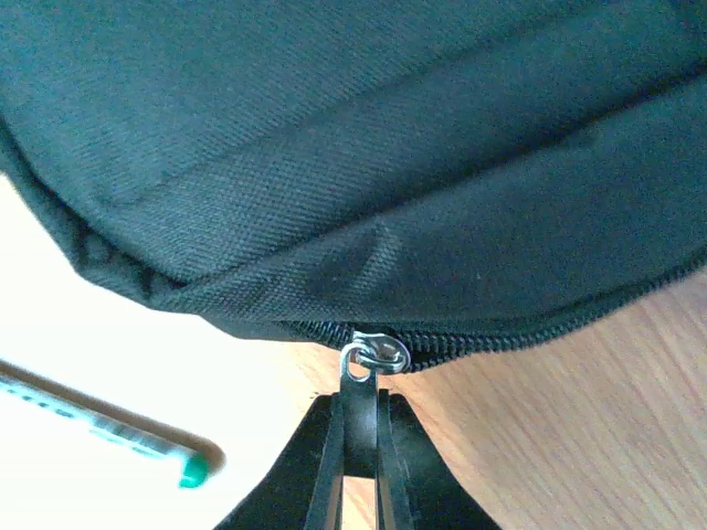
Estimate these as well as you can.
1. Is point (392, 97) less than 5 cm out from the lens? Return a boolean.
False
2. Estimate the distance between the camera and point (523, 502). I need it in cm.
14
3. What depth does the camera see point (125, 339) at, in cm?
15
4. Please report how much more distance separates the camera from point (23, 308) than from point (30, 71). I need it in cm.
3
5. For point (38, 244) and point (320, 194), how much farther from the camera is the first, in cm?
5
